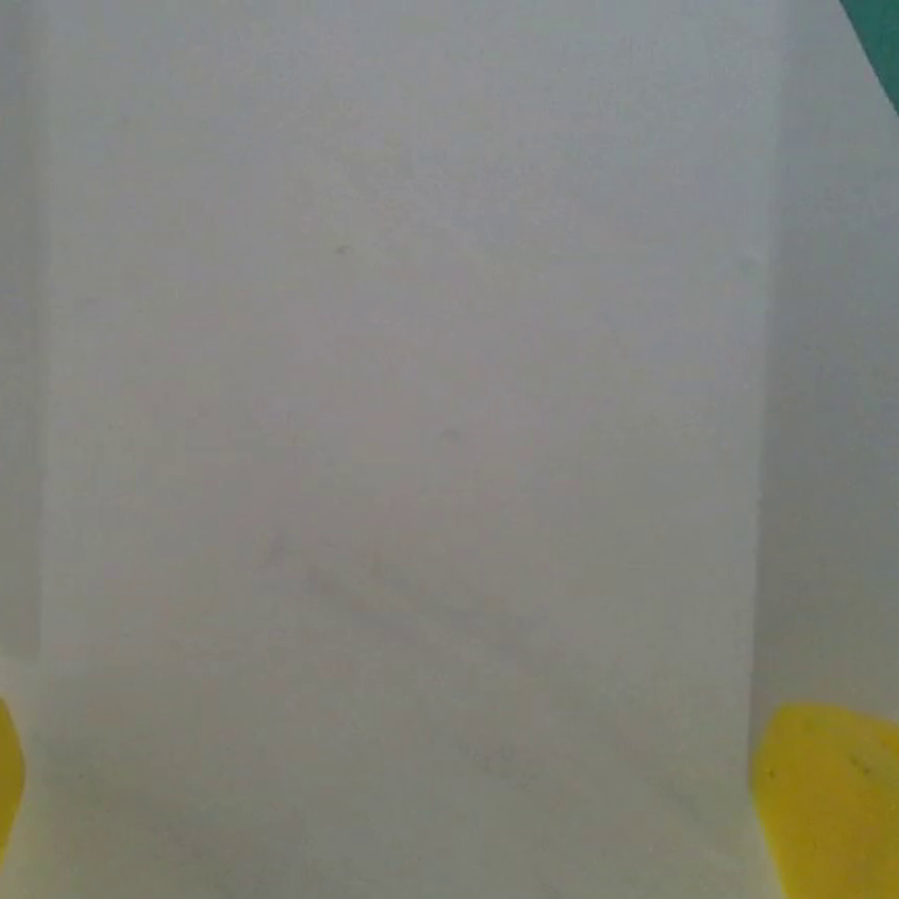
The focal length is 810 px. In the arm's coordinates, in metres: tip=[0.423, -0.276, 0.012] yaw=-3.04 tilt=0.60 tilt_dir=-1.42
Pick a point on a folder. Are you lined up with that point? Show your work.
Folder: at (416, 414)
Spot straight below the gripper: (389, 744)
Error right in the image ≈ 0.003 m
Error up in the image ≈ 0.039 m
Image right, in the arm's axes = (cos(yaw), sin(yaw)) = (cos(-3.04), sin(-3.04)) = (-0.995, -0.101)
Image up, in the arm's axes = (-sin(yaw), cos(yaw)) = (0.101, -0.995)
Move = error right · image right + error up · image up = 0.003 · (-0.995, -0.101) + 0.039 · (0.101, -0.995) = (0.001, -0.039) m
Target = tip + move = (0.423, -0.276) + (0.001, -0.039) = (0.424, -0.315) m
Distance to move = √(0.001² + (-0.039)²) = 0.039 m
Lined up (within 0.02 m)? 0.039 ≥ 0.02, so no
